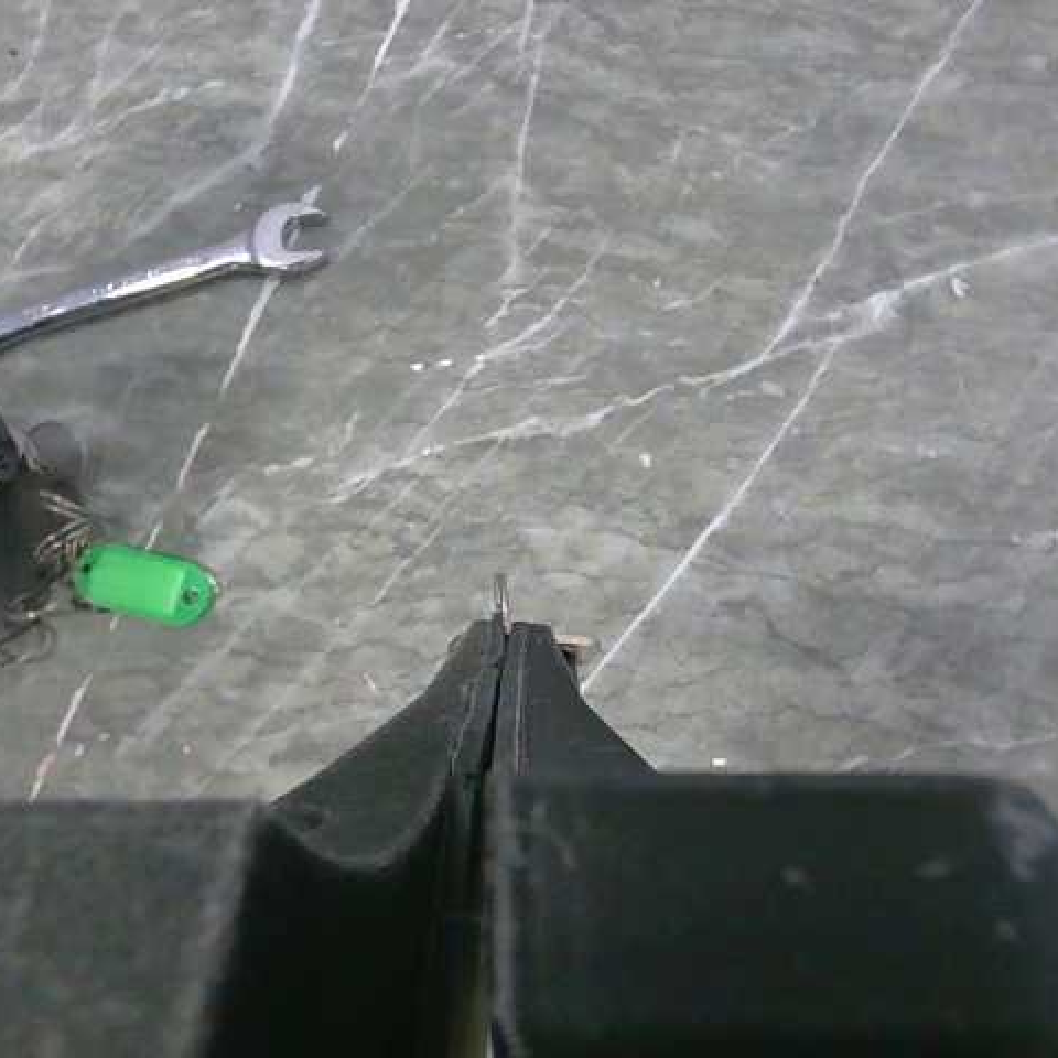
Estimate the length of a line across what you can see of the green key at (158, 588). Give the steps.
Actual size ~ 4.8 cm
Edges: (78, 569), (213, 601)
Apparent size = sqrt((213 - 78)**2 + (601 - 569)**2) = 139 px
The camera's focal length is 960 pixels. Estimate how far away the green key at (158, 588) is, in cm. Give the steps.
Distance from the camera = focal length * actual size / apparent size = 960 * 4.8 / 139 = 33.2 cm
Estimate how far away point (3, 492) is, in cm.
34.8
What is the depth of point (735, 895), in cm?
3.1
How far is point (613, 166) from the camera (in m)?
0.391
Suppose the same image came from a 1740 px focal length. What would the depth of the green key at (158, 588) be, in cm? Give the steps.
Distance from the camera = focal length * actual size / apparent size = 1740 * 4.8 / 139 = 60.1 cm
